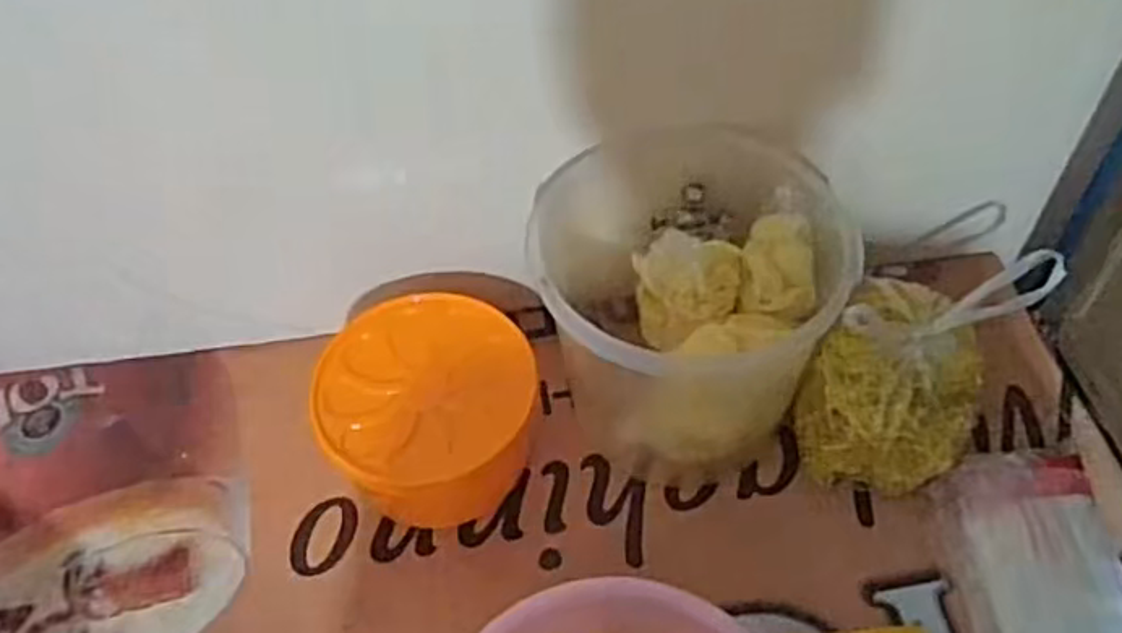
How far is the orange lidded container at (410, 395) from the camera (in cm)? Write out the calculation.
Opposite edges: (423, 292), (423, 528)
Physical span ≈ 21.3 cm
Span in pixels = 528 − 292 = 236 px
Focal length ≈ 960 px
Distance from the camera = focal length × physical span ÷ span in pixels = 960 × 21.3 ÷ 236 = 86.6 cm
